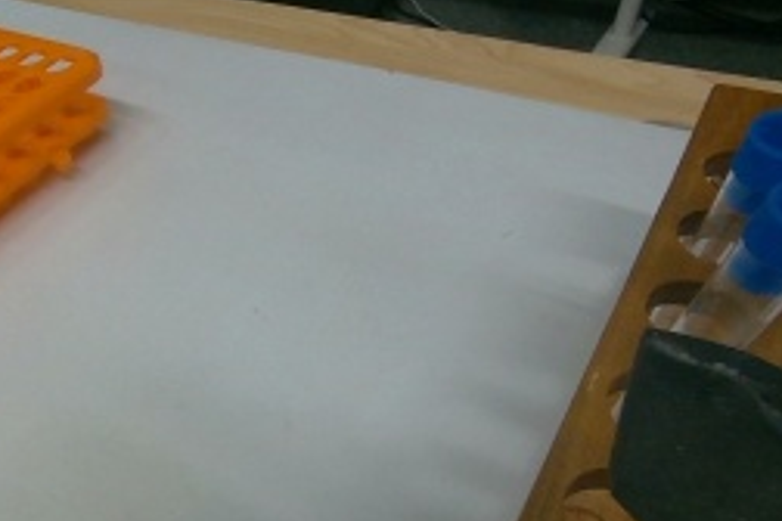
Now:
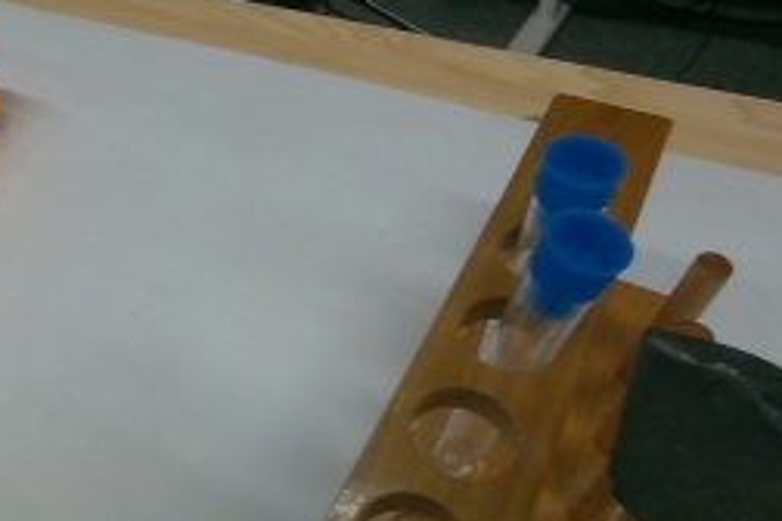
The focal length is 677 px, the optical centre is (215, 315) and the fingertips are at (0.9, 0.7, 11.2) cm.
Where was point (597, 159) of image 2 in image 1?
out of view
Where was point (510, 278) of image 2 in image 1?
[693, 262]
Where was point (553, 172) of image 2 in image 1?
[763, 146]
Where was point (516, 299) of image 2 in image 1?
[713, 279]
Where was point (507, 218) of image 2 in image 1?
[679, 205]
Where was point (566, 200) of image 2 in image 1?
[780, 173]
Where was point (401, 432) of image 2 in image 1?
[599, 409]
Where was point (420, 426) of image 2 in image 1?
[614, 405]
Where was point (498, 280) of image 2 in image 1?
[679, 265]
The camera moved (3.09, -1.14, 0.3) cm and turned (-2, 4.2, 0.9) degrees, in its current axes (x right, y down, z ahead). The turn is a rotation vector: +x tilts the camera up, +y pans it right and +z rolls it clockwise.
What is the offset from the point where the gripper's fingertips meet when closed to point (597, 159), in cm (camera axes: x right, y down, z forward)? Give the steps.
Match in image 1: out of view, so can't triangulate
Estimated depth ~ 14.4 cm
Right of the camera = (x - centre x) * depth / focal length = (597 - 215) * 14.4 / 677 = 8.1 cm
Down from the camera = (y - centre y) * depth / focal length = (159 - 315) * 14.4 / 677 = -3.3 cm
From the fingertips = (right, down, depth) - fingertips = (8.1, -3.3, 14.4) - (0.9, 0.7, 11.2) = (7.2, -4.0, 3.2) cm
Between the fingers? no
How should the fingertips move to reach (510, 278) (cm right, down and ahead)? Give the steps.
Match in image 1: (693, 262)
Lens distortion: small
With the camera's turn undone = (693, 262) rotated by (2, -4.2, -0.9) degrees = (623, 234)
Disparity in x = 623 - 510 = 113 px
Pixels from centre = 623 - 215 = 408 px
Depth = (focal length * move right - pixels from centre * move ahead) / disparity = (677 * 3.09 - 408 * 0.3) / 113 = (2091.93 - 122.4) / 113 = 1969.53 / 113 = 17.4 cm
Right of the camera = (x - centre x) * depth / focal length = (510 - 215) * 17.4 / 677 = 7.6 cm
Down from the camera = (y - centre y) * depth / focal length = (278 - 315) * 17.4 / 677 = -1.0 cm
From the fingertips = (right, down, depth) - fingertips = (7.6, -1.0, 17.4) - (0.9, 0.7, 11.2) = (6.7, -1.7, 6.2) cm
Between the fingers? no
